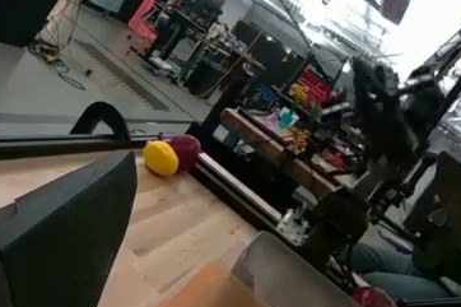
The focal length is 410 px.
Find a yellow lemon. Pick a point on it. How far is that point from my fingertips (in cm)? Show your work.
Where the fingertips would meet: pixel (291, 172), depth ≈ 11.0 cm
Yellow lemon: pixel (162, 161), depth ≈ 69.3 cm
Forward = object depth − fingertip depth = 69.3 − 11.0 = 58.3 cm
Right of the fingertips ≈ -16.3 cm
Down from the fingertips ≈ 8.3 cm
Straight-line distance = √(forward² + right² + down²) = √(58.3² + (-16.3)² + 8.3²) = 61.1 cm
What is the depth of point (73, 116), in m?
3.070
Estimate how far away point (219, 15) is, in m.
5.742
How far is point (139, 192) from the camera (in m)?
0.600
